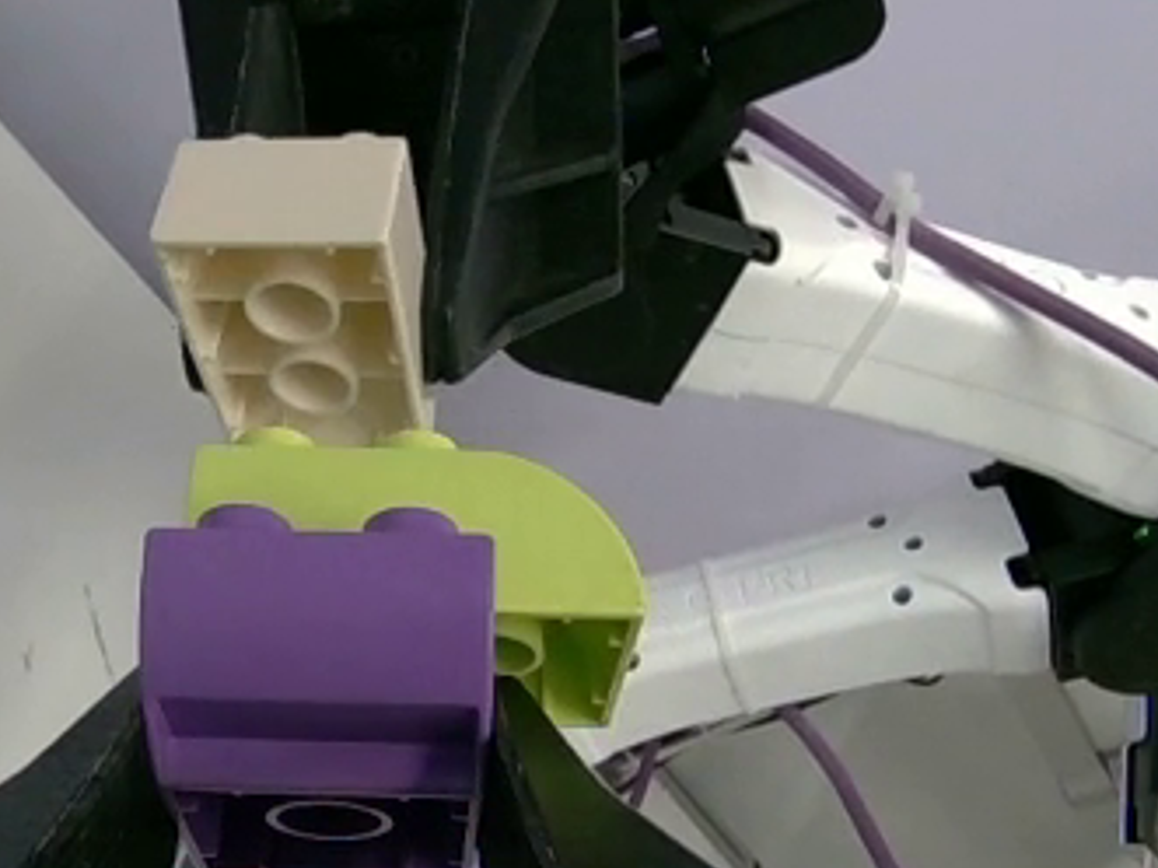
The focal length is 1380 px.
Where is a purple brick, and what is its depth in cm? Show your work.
Location: (320, 673)
Endpoints: (140, 690), (490, 703)
Size in the image = √((490 − 140)² + (703 − 690)²) = 350 px
True size ≈ 3.1 cm
Distance from the camera = focal length × true size ÷ size in the image = 1380 × 3.1 ÷ 350 = 12.2 cm
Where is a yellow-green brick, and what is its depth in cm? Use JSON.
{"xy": [474, 495], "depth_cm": 14.4}
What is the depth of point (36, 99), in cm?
73.4
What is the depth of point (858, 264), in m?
0.387
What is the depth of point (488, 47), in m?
0.216
